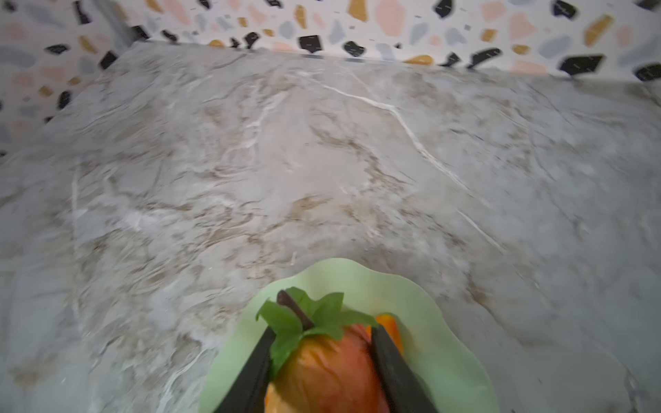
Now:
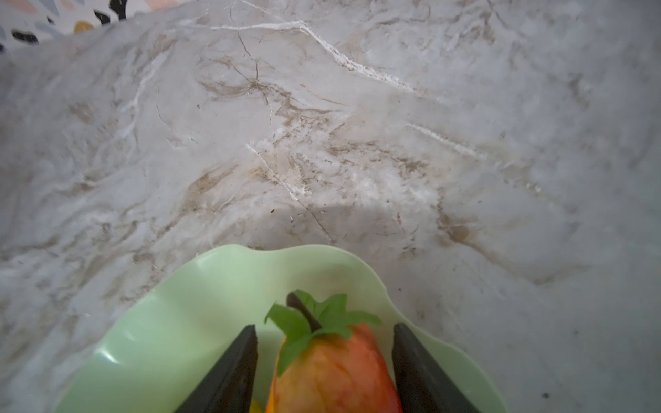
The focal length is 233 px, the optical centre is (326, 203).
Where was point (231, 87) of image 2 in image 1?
[334, 138]
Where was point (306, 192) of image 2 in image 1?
[378, 234]
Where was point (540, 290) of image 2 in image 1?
[523, 349]
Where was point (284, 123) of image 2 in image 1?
[370, 179]
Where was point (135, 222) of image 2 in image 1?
[251, 214]
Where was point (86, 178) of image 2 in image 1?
[215, 169]
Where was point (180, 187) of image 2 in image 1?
[287, 200]
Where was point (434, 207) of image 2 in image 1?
[465, 274]
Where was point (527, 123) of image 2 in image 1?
[539, 239]
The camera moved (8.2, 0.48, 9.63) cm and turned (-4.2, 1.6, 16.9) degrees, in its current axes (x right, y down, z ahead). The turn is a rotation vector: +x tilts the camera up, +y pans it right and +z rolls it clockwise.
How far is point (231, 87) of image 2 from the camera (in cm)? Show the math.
In image 1: (334, 138)
Lens distortion: small, but non-square pixels can throw off triangulation
Estimated depth ≈ 27.8 cm
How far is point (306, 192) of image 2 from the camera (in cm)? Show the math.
In image 1: (378, 234)
Lens distortion: small
Corrected for the turn = (378, 234) rotated by (4.2, -1.6, -16.9) degrees = (375, 202)
Shift in x = 375 − 306 = 69 px
Pixels from centre = 375 − 326 = 49 px
Depth = (focal length × move right − pixels from centre × move ahead) ÷ shift = (233 × 8.2 − 49 × 9.63) ÷ 69 = (1910.6 − 471.87) ÷ 69 = 1438.73 ÷ 69 = 20.9 cm
